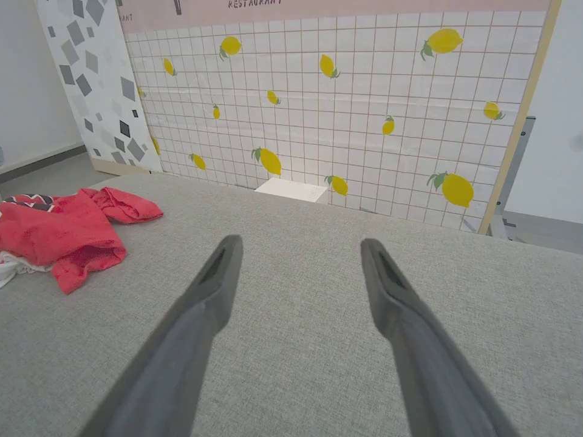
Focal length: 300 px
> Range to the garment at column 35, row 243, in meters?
I'd estimate 0.30m.
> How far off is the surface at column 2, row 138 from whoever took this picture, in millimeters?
Around 1486mm.
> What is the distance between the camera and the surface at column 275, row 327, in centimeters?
Roughly 25cm.
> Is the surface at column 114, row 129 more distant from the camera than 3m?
Nope
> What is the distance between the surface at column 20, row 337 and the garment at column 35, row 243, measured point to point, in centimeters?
roughly 9cm
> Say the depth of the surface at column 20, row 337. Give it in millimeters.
Depth: 256mm.
